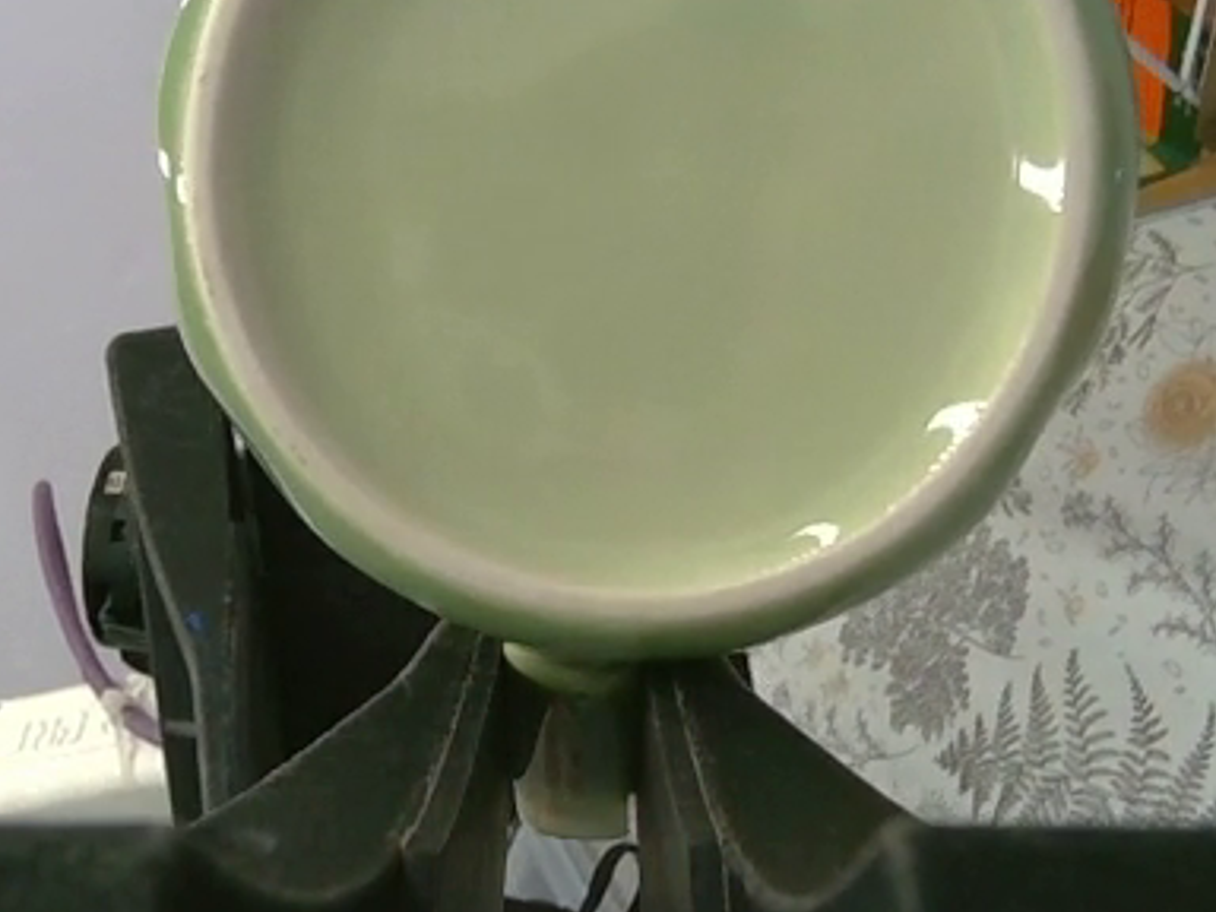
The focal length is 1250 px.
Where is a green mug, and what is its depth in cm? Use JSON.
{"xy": [647, 134], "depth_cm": 9.4}
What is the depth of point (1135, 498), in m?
0.51
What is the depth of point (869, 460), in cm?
9.8
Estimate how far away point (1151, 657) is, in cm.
48.1
